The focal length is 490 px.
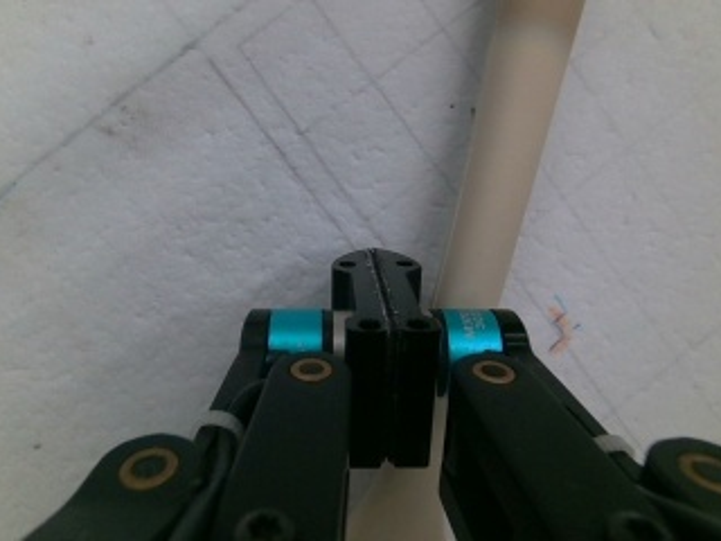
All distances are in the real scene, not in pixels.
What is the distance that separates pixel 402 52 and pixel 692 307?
0.299 ft

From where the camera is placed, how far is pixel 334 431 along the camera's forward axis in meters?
0.058

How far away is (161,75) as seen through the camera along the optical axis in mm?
105

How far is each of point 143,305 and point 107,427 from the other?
0.029 m

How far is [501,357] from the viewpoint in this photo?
0.074m

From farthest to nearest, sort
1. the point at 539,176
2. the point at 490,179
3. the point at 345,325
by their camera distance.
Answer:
the point at 539,176
the point at 490,179
the point at 345,325

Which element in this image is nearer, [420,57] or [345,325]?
[345,325]

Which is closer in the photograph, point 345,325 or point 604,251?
point 345,325

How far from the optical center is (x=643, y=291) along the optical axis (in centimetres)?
12.0

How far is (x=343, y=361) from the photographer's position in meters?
0.070

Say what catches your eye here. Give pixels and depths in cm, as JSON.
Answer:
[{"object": "handle", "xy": [510, 170], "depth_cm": 9.5}]

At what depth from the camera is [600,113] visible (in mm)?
117

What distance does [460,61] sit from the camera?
112mm

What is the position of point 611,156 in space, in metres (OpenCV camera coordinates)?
(0.058, -0.026, 0.118)

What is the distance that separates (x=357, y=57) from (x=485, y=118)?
0.033m

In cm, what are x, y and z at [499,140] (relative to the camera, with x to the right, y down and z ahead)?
(2.6, -2.4, 9.4)

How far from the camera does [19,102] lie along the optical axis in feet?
0.334
